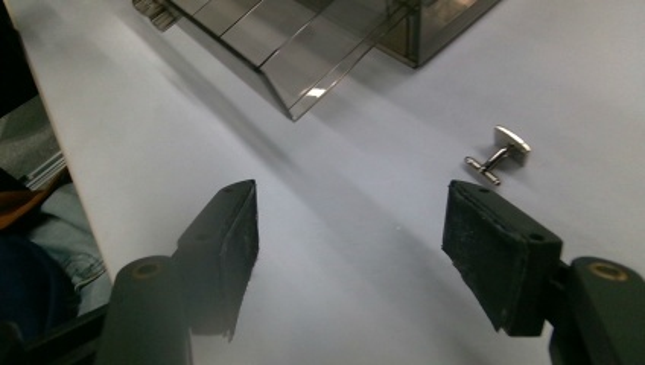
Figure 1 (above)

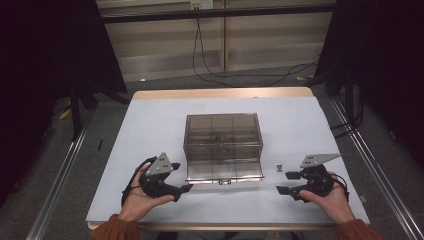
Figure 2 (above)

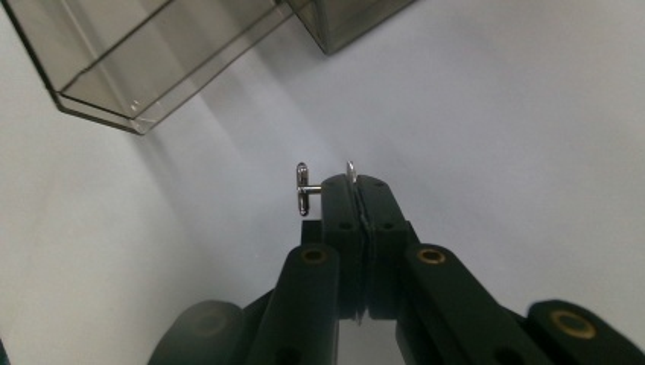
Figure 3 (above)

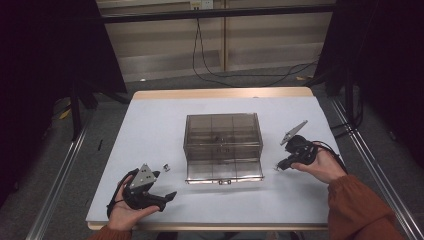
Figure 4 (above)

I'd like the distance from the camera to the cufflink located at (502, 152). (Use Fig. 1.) Relative to the camera, the cufflink located at (502, 152) sits at a depth of 13.6 cm.
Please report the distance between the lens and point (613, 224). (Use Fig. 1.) The distance between the lens and point (613, 224) is 12.1 cm.
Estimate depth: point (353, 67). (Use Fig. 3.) The range from the camera to point (353, 67) is 13.8 cm.
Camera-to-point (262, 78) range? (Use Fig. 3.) Looking through the camera, point (262, 78) is about 14.3 cm away.
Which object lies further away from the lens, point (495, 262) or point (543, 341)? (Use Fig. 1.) Of point (495, 262) and point (543, 341), the one farther from the camera is point (543, 341).
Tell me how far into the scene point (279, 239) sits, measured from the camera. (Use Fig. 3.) Looking through the camera, point (279, 239) is about 13.4 cm away.
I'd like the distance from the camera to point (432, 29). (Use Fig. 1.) The image puts point (432, 29) at a depth of 16.1 cm.
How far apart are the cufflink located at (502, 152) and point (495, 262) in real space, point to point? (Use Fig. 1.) The straight-line distance between the cufflink located at (502, 152) and point (495, 262) is 7.7 cm.
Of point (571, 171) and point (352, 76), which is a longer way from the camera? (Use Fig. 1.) From the camera's viewpoint, the farther of point (571, 171) and point (352, 76) is point (352, 76).
